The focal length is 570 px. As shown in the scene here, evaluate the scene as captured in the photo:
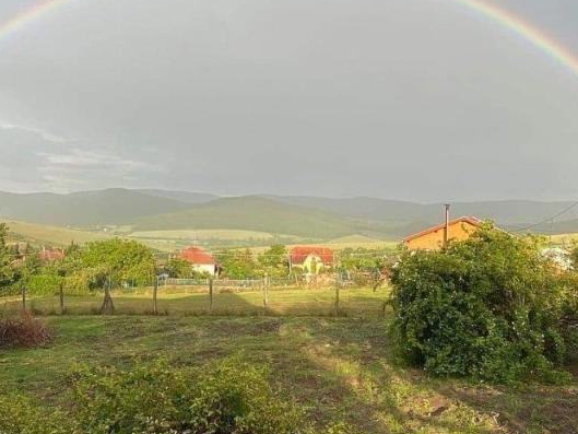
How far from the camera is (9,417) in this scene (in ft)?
12.6

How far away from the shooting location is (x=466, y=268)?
44.9 feet

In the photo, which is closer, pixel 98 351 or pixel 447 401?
pixel 447 401

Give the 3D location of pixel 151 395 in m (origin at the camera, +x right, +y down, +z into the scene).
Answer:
(-0.87, 1.09, 3.57)

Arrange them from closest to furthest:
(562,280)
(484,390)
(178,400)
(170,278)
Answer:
1. (178,400)
2. (484,390)
3. (562,280)
4. (170,278)

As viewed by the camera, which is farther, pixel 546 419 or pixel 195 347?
pixel 195 347

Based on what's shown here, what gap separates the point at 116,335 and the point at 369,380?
11076 millimetres

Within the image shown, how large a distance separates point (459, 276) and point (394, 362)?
8.80 feet

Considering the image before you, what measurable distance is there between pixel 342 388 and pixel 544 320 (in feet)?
16.8

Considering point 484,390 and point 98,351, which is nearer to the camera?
point 484,390

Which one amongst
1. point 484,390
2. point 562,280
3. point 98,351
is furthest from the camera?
point 98,351

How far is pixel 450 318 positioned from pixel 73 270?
40382 mm

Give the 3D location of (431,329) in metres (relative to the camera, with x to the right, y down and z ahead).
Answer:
(3.25, 2.60, 13.84)

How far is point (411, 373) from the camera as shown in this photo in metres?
13.4

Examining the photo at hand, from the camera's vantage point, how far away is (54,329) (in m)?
21.8

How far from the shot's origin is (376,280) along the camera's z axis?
35.6m

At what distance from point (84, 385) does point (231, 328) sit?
17.7m

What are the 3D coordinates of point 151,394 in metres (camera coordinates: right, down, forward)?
(-0.87, 1.09, 3.58)

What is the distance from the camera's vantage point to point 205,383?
3661 mm

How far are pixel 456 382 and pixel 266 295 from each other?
60.5 feet

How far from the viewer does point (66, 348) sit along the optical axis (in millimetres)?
17908

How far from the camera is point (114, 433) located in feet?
11.1

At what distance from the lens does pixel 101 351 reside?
17.1m
